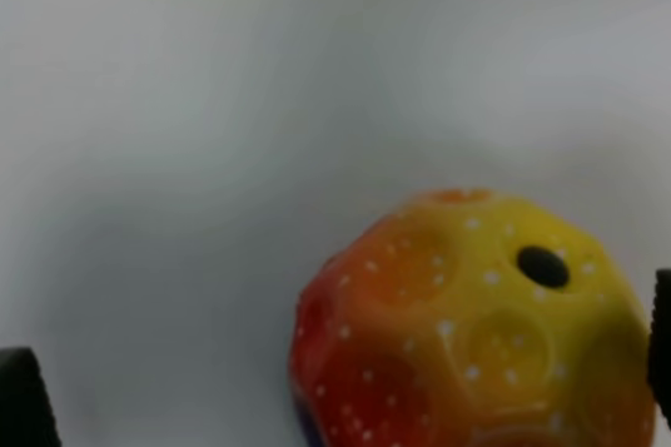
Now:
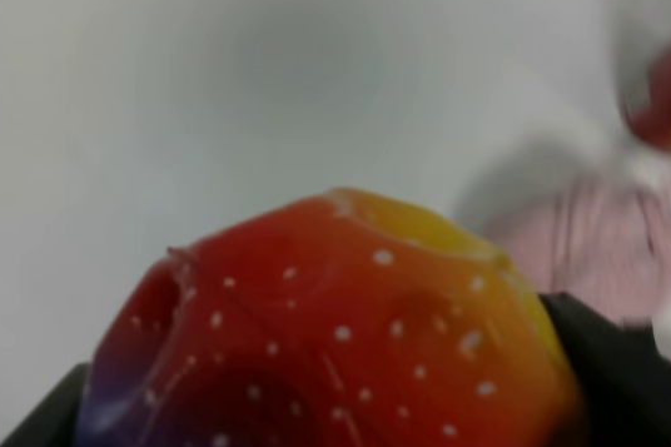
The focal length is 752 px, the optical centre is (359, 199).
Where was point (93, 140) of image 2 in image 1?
out of view
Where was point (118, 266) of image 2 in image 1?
out of view
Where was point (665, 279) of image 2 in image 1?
out of view
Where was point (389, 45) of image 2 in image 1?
[549, 29]
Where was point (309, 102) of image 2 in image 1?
[359, 129]
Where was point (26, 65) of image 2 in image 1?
out of view
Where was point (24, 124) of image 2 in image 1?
out of view
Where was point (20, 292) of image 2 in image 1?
out of view
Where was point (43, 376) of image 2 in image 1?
out of view
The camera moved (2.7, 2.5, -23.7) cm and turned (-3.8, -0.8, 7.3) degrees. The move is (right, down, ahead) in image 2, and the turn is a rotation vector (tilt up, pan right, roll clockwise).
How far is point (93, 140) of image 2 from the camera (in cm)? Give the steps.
In image 1: out of view, so can't triangulate
Depth: about 40.2 cm
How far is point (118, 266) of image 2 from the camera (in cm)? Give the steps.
In image 1: out of view, so can't triangulate
Depth: about 38.1 cm
